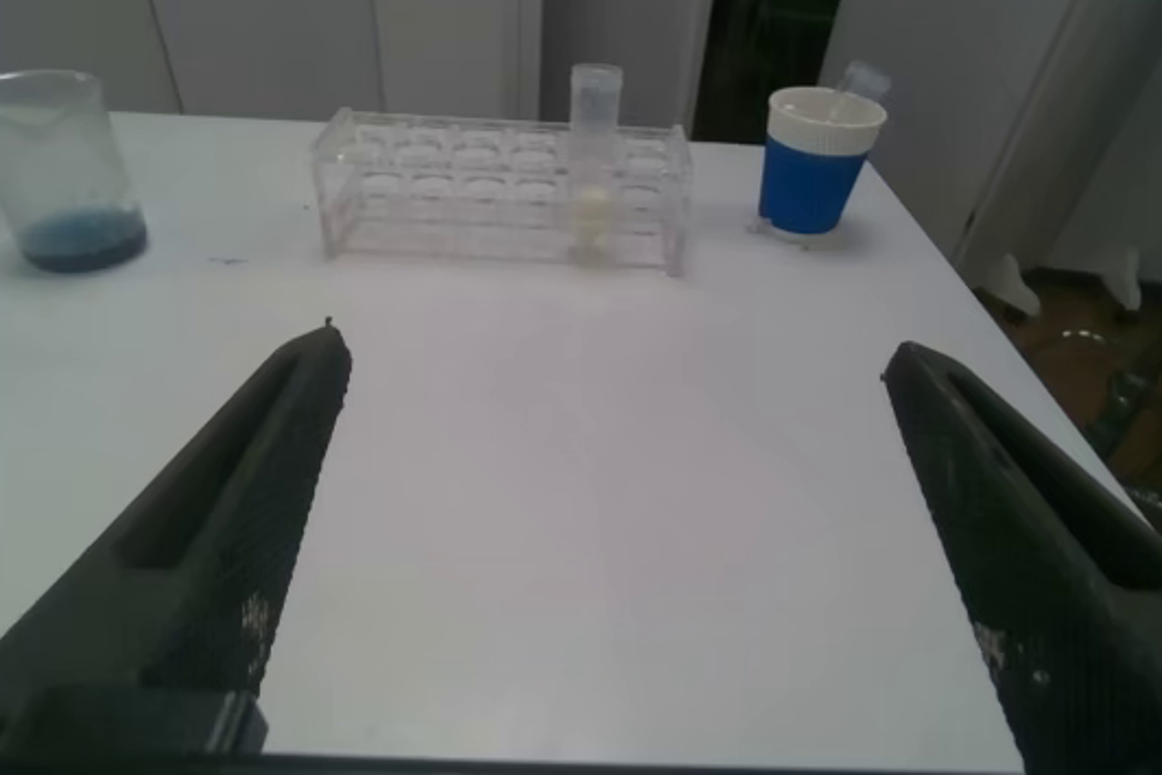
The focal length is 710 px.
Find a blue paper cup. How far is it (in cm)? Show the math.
Location: (798, 153)
Edges: (815, 234), (829, 89)
Apparent size = sqrt((829 - 815)^2 + (234 - 89)^2) = 146 px
Actual size: about 10.2 cm
Distance = focal length * actual size / apparent size = 710 * 10.2 / 146 = 49.6 cm
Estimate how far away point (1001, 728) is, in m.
0.248
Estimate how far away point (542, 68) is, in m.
1.241
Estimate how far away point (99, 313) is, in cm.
41.4
